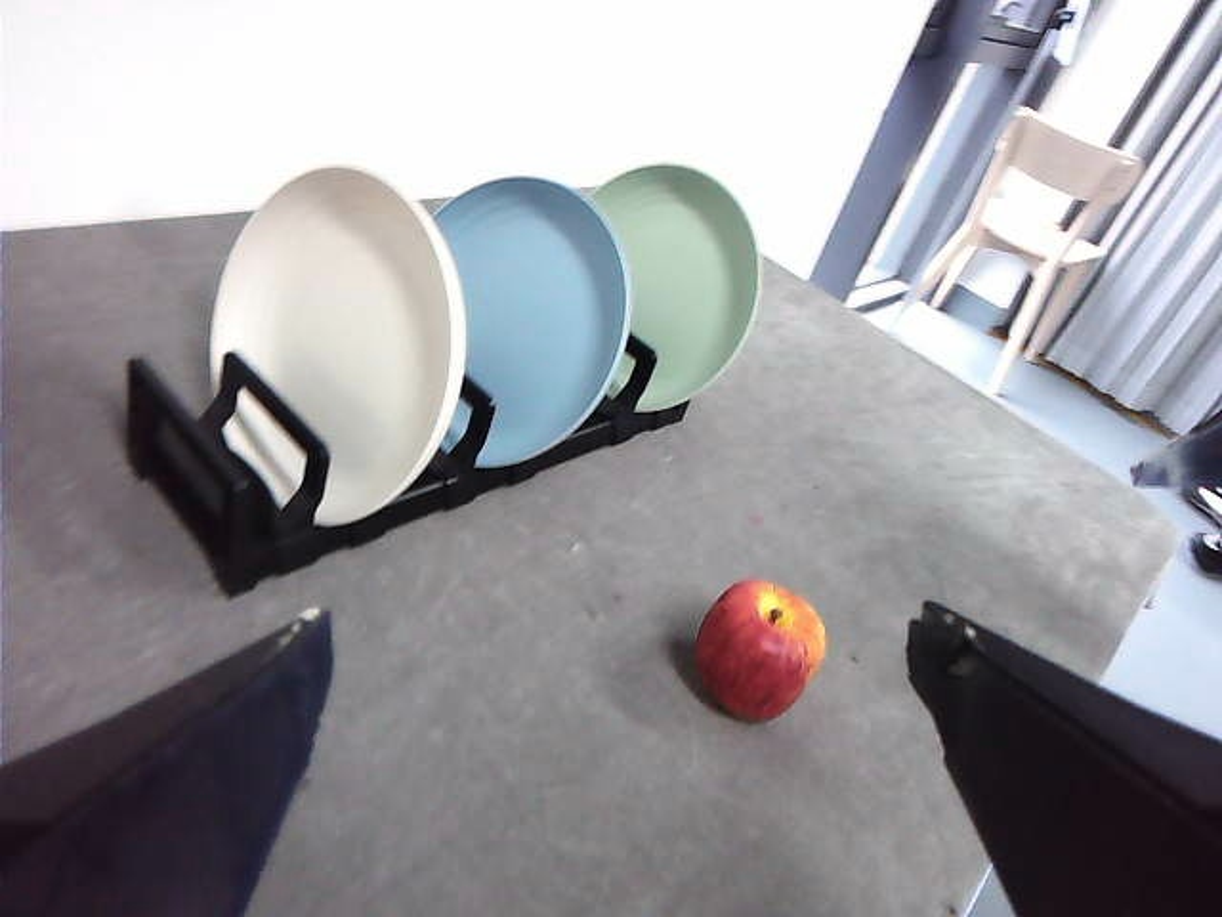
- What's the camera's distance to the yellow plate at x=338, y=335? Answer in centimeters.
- 53 cm
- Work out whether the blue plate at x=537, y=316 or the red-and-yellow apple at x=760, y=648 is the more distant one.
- The blue plate
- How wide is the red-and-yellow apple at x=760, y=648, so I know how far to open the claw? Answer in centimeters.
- 7 cm
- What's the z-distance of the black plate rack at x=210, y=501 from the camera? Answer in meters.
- 0.47 m
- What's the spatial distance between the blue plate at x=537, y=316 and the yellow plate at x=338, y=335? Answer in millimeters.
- 131 mm
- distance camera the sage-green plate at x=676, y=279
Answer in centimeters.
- 70 cm
